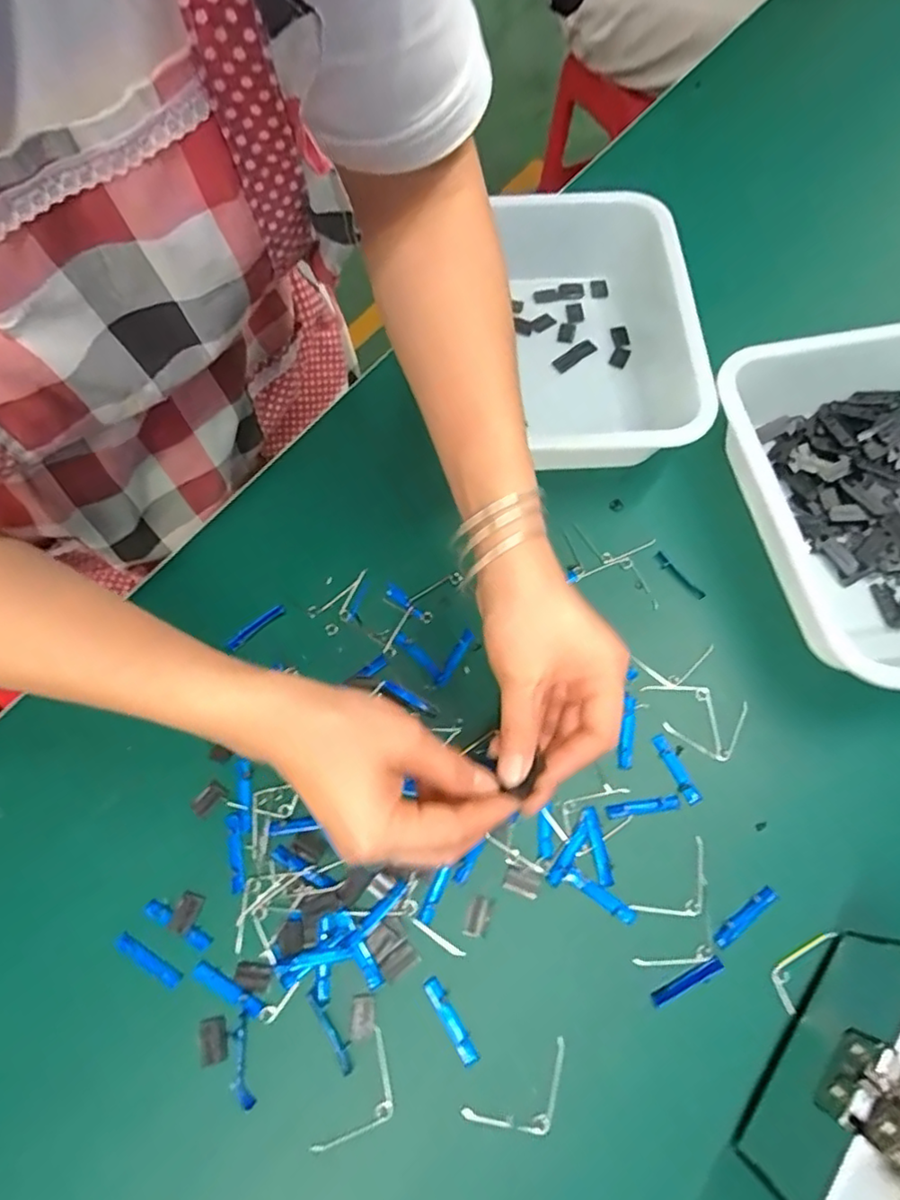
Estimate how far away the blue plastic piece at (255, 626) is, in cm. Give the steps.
Edges: (225, 650), (283, 606)
Actual size ~ 5.0 cm
Size in pixels = sqrt((283 - 225)**2 + (650 - 606)**2) = 73 px
Focal length ~ 610 px
Depth = focal length * actual size / size in pixels = 610 * 5.0 / 73 = 41.8 cm
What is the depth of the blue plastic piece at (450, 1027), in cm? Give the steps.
Edges: (428, 979), (474, 1064)
Actual size ~ 5.3 cm
Size in pixels = sqrt((474 - 428)**2 + (1064 - 979)**2) = 97 px
Depth = focal length * actual size / size in pixels = 610 * 5.3 / 97 = 33.3 cm
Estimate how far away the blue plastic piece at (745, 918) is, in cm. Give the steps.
Edges: (715, 945), (773, 890)
Actual size ~ 4.5 cm
Size in pixels = sqrt((773 - 715)**2 + (945 - 890)**2) = 80 px
Depth = focal length * actual size / size in pixels = 610 * 4.5 / 80 = 34.3 cm
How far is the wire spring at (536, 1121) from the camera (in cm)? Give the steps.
Edges: (461, 1118), (565, 1041)
Actual size ~ 6.7 cm
Size in pixels = sqrt((565 - 461)**2 + (1118 - 1041)**2) = 129 px
Depth = focal length * actual size / size in pixels = 610 * 6.7 / 129 = 31.7 cm
